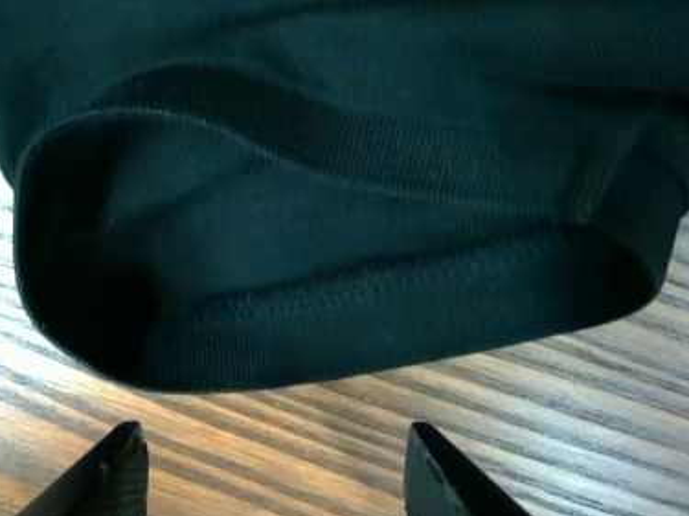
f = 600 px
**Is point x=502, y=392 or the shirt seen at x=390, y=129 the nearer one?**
The shirt seen at x=390, y=129 is closer.

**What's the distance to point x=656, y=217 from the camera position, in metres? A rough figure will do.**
0.12 m or so.

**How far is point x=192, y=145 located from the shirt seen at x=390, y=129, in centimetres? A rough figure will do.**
Close to 4 cm.

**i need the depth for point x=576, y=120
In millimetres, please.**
It's 117 mm away.

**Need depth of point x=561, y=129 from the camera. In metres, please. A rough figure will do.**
0.12 m or so.

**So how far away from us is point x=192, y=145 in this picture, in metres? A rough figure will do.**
Somewhere near 0.12 m.

